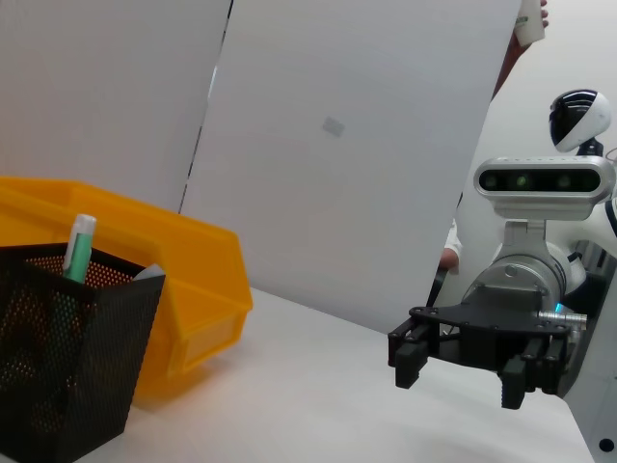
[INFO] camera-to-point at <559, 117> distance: 80.5 in
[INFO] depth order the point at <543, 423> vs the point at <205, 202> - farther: The point at <205, 202>
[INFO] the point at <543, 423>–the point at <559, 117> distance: 65.1 in
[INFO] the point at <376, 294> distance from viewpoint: 33.9 in
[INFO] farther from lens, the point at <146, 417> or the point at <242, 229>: The point at <242, 229>
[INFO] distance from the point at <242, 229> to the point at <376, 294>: 8.9 in
